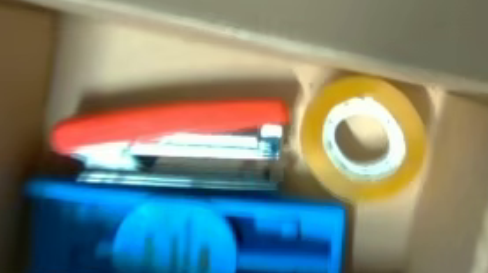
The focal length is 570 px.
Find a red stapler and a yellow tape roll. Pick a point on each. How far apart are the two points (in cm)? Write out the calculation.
Red stapler: at (201, 143), depth: about 25.5 cm
Yellow tape roll: at (356, 95), depth: about 25.3 cm
Difference in the image plane: about 7.2 cm
Depth difference = 25.5 - 25.3 = 0.2 cm
Distance = sqrt(difference in the image plane^2 + depth difference^2) = sqrt(7.2^2 + 0.2^2) = 7.2 cm
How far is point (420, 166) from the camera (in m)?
0.253
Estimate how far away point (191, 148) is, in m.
0.255
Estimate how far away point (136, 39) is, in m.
0.265
